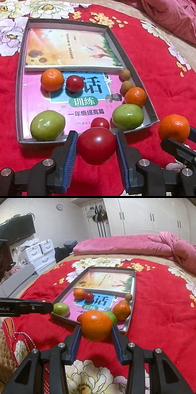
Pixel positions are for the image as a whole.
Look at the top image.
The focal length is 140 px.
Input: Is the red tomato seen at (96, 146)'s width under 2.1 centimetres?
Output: No.
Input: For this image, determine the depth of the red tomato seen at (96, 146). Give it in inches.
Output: 4.0 inches.
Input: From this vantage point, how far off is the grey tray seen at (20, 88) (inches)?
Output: 8.1 inches.
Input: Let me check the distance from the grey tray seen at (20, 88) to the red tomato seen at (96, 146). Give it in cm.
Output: 17.0 centimetres.
